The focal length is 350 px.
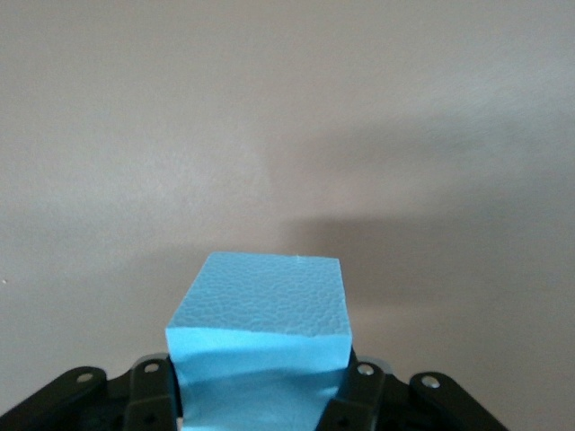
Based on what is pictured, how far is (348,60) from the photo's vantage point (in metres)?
0.23

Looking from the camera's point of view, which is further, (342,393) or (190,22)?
(190,22)

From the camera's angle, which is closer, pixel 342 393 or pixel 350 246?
pixel 342 393

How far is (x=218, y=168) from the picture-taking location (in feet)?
0.81

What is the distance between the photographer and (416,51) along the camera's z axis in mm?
232

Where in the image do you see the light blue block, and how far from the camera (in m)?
[258, 331], 0.107 m

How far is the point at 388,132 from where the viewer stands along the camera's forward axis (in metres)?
0.24

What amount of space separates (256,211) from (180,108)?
90 mm

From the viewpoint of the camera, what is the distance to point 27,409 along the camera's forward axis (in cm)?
9.2

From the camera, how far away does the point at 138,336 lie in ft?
0.89

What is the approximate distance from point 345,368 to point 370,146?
0.17 meters

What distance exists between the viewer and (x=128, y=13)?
23.4cm

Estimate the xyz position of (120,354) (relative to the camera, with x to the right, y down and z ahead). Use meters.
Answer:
(-0.134, 0.107, 0.273)

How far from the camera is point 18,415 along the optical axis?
0.295 feet

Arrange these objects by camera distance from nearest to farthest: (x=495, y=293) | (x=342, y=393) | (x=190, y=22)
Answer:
(x=342, y=393) → (x=190, y=22) → (x=495, y=293)

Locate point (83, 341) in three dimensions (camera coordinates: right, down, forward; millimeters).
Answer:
(-164, 97, 273)

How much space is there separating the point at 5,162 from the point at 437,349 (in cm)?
35.0

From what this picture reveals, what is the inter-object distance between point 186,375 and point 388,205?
18.1cm
